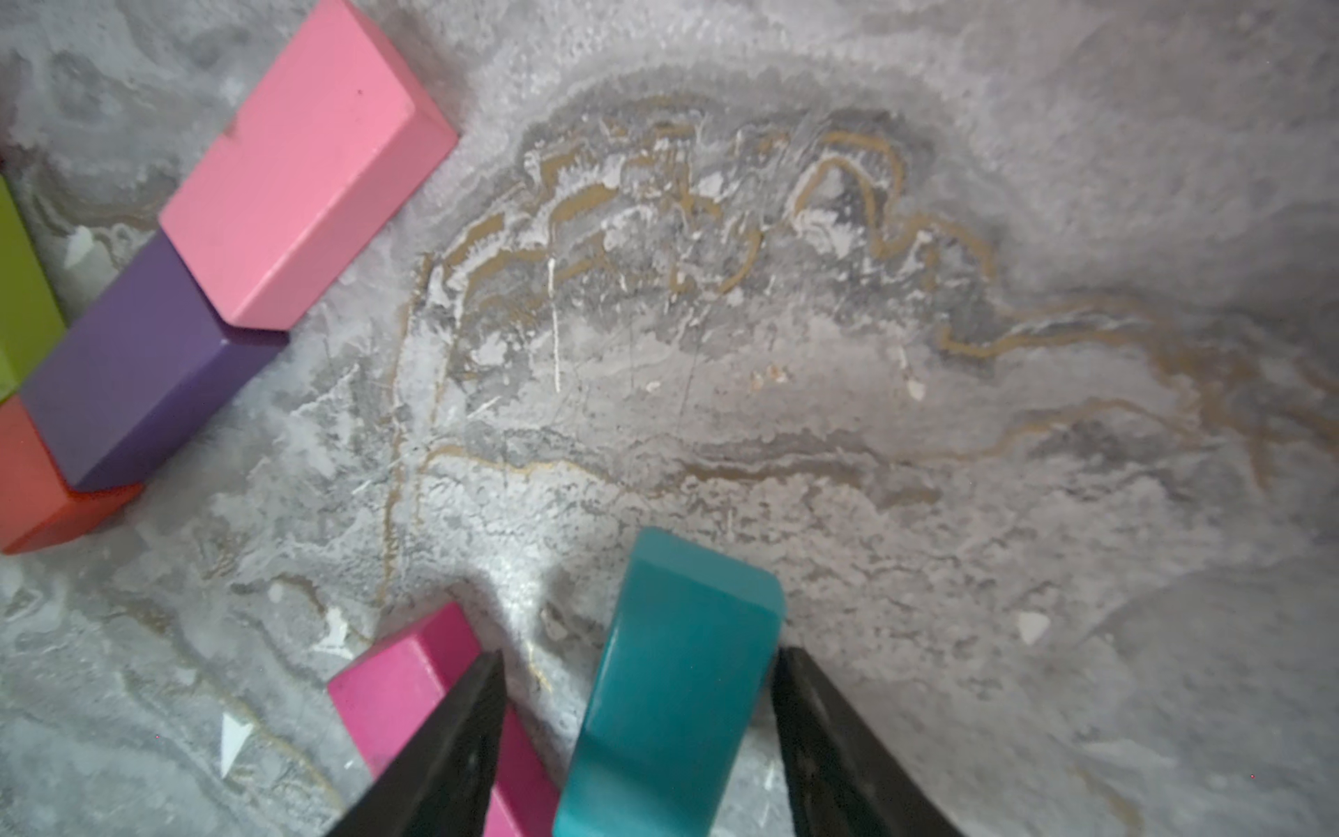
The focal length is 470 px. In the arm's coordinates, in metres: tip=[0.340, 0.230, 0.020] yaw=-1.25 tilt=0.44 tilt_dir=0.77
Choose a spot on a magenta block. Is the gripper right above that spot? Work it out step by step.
Magenta block: pixel (388, 690)
Where the gripper would land: (646, 680)
Error right in the image ≈ -0.054 m
Error up in the image ≈ -0.005 m
Image right, in the arm's axes = (cos(yaw), sin(yaw)) = (cos(-1.25), sin(-1.25)) = (0.315, -0.949)
Image up, in the arm's axes = (-sin(yaw), cos(yaw)) = (0.949, 0.315)
Move = error right × image right + error up × image up = -0.054 × (0.315, -0.949) + (-0.005) × (0.949, 0.315) = (-0.022, 0.050) m
Target = tip + move = (0.340, 0.230) + (-0.022, 0.050) = (0.318, 0.280) m
Length of the move = √((-0.022)² + 0.050²) = 0.055 m
Lined up (within 0.02 m)? 0.055 ≥ 0.02, so no
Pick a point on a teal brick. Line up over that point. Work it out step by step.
Teal brick: pixel (694, 632)
Where the gripper would land: (646, 680)
Error right in the image ≈ 0.010 m
Error up in the image ≈ 0.016 m
Image right, in the arm's axes = (cos(yaw), sin(yaw)) = (cos(-1.25), sin(-1.25)) = (0.315, -0.949)
Image up, in the arm's axes = (-sin(yaw), cos(yaw)) = (0.949, 0.315)
Move = error right × image right + error up × image up = 0.010 × (0.315, -0.949) + 0.016 × (0.949, 0.315) = (0.018, -0.004) m
Target = tip + move = (0.340, 0.230) + (0.018, -0.004) = (0.358, 0.226) m
Length of the move = √(0.018² + (-0.004)²) = 0.018 m
Lined up before the move (within 0.02 m)? 0.018 < 0.02, so yes
